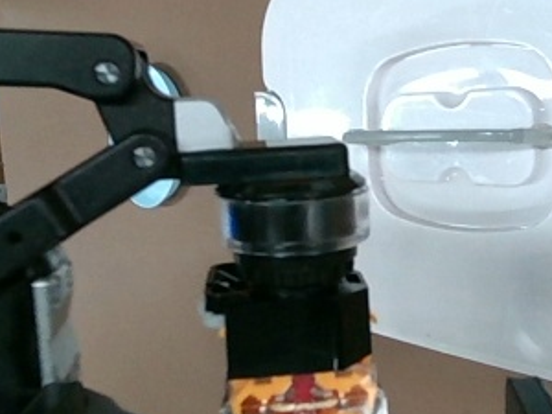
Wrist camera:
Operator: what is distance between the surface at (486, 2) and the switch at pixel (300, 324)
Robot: 9.6 inches
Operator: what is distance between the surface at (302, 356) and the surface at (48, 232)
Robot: 2.3 inches
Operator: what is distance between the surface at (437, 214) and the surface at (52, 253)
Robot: 10.4 inches
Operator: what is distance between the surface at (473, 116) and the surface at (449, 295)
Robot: 3.9 inches
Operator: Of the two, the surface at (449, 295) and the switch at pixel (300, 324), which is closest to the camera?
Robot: The switch at pixel (300, 324)
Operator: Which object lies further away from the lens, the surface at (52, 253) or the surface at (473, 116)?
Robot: The surface at (473, 116)
